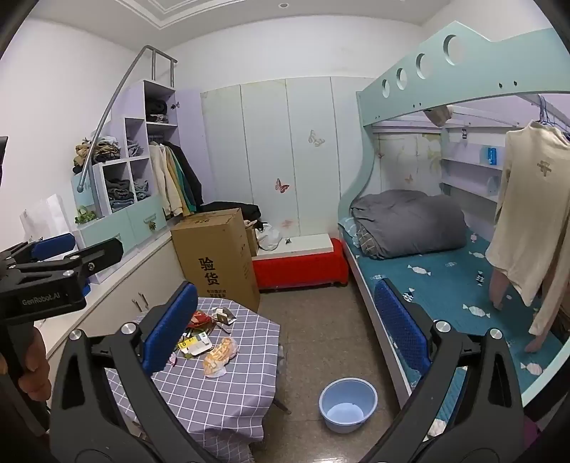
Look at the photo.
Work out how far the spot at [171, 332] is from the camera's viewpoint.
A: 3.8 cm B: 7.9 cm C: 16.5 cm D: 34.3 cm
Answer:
B
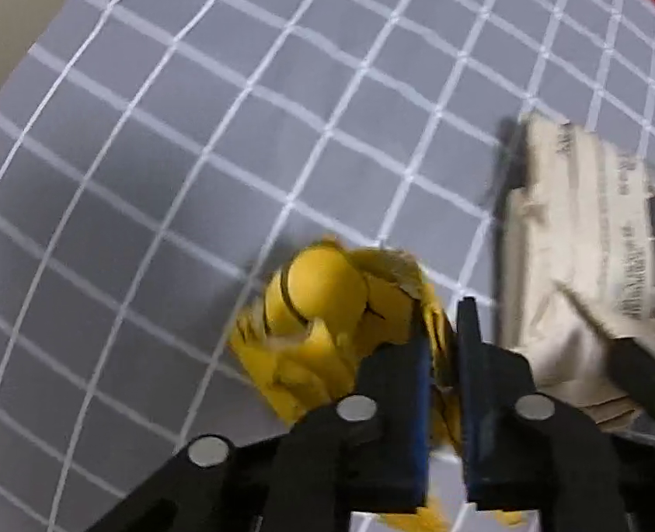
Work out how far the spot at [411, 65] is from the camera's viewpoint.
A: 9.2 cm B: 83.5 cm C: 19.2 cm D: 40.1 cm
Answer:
C
